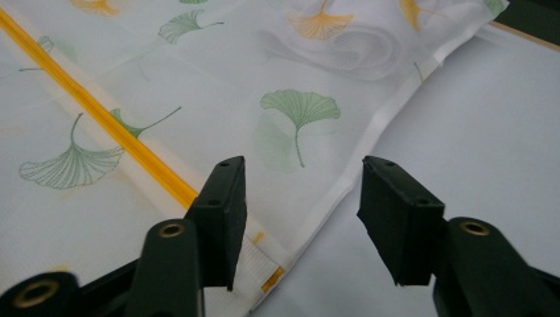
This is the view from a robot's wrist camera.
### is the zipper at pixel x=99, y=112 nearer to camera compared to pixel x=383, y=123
Nope

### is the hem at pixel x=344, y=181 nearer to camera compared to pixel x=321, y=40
Yep

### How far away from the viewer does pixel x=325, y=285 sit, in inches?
5.9 in

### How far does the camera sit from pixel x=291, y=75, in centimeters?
24.0 cm

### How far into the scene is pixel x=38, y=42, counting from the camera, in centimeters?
25.0 cm

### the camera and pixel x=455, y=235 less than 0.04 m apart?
Nope

